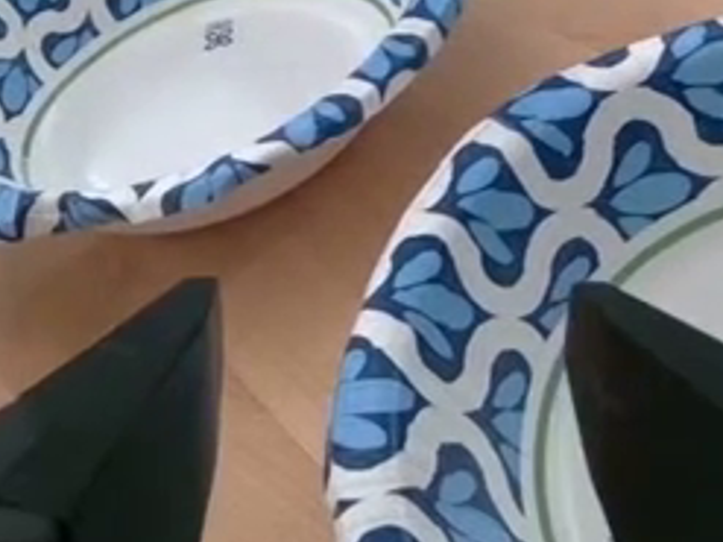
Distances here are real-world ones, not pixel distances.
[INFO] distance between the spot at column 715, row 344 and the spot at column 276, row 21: 10.8 inches
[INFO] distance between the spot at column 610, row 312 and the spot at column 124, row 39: 11.5 inches
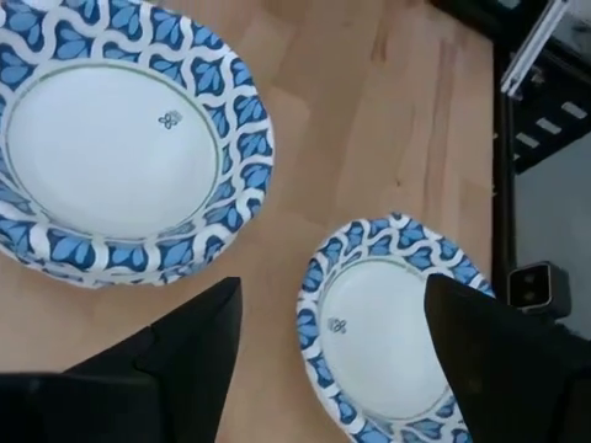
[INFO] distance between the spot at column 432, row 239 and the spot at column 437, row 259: 0.8 inches
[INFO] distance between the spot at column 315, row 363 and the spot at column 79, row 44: 10.1 inches
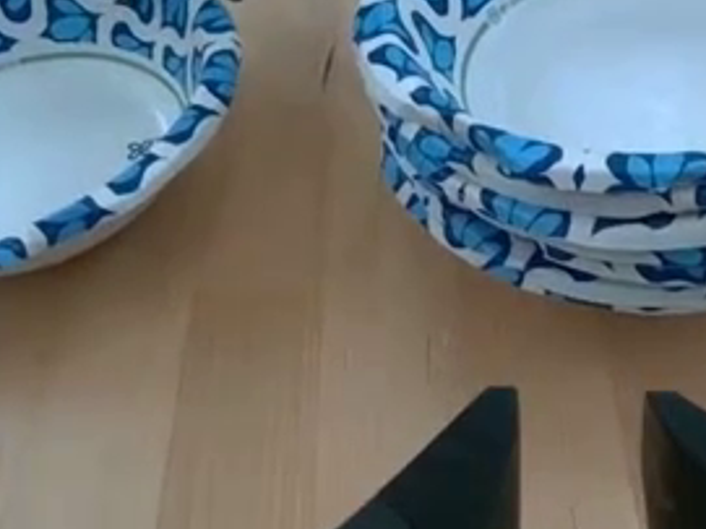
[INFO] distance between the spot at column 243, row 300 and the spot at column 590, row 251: 5.6 inches
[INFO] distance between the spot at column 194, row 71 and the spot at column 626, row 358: 8.1 inches
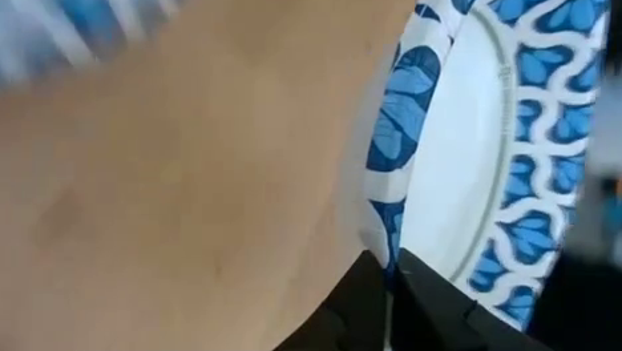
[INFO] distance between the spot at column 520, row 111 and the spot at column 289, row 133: 5.4 inches
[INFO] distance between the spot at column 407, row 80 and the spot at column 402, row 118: 0.3 inches
